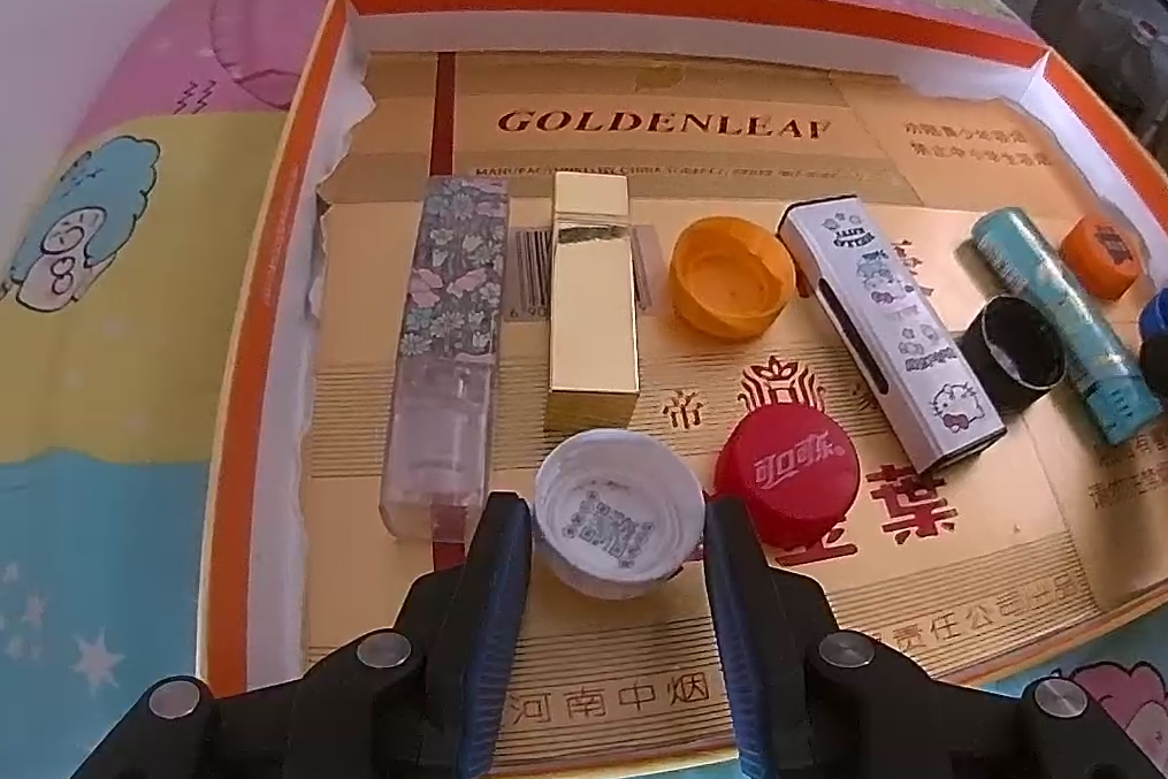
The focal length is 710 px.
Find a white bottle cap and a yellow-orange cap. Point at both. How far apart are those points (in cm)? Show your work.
White bottle cap: at (619, 533), depth ≈ 12.5 cm
Yellow-orange cap: at (731, 293), depth ≈ 17.0 cm
Gap in the image plane ≈ 5.3 cm
Depth gap = 17.0 - 12.5 = 4.5 cm
Total distance = √(gap in the image plane² + depth gap²) = √(5.3² + 4.5²) = 7.0 cm
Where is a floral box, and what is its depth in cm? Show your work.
Pixel: (452, 326)
Opposite edges: (395, 365), (494, 375)
Apparent size = √((494 - 395)² + (375 - 365)²) = 100 px
Physical size ≈ 1.9 cm
Distance from the camera = focal length · physical size / apparent size = 710 · 1.9 / 100 = 13.5 cm
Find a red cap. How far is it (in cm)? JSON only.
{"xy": [788, 470], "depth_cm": 13.8}
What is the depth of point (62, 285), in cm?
15.1
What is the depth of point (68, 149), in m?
0.191
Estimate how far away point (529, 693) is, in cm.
11.6
